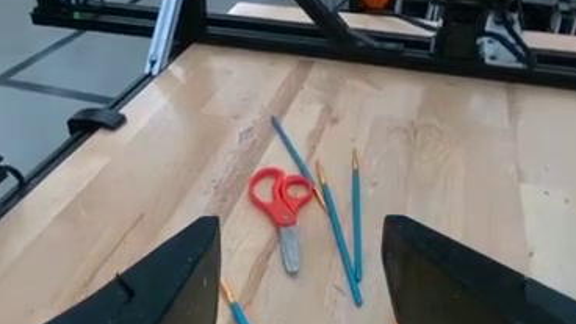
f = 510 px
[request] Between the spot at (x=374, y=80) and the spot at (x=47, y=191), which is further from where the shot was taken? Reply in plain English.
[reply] Of the spot at (x=47, y=191) and the spot at (x=374, y=80), the one with the larger depth is the spot at (x=374, y=80).
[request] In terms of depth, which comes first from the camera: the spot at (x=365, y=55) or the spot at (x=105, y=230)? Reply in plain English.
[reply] From the camera's viewpoint, the closer of the spot at (x=365, y=55) and the spot at (x=105, y=230) is the spot at (x=105, y=230).
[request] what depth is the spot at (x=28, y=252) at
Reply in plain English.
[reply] The camera's distance to the spot at (x=28, y=252) comes out to 38.6 cm.
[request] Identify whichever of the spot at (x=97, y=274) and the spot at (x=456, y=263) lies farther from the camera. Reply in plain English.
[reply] Checking the spot at (x=97, y=274) against the spot at (x=456, y=263), the farther from the camera turns out to be the spot at (x=97, y=274).
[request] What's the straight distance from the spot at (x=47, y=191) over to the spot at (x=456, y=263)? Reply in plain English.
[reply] The distance from the spot at (x=47, y=191) to the spot at (x=456, y=263) is 44.1 cm.
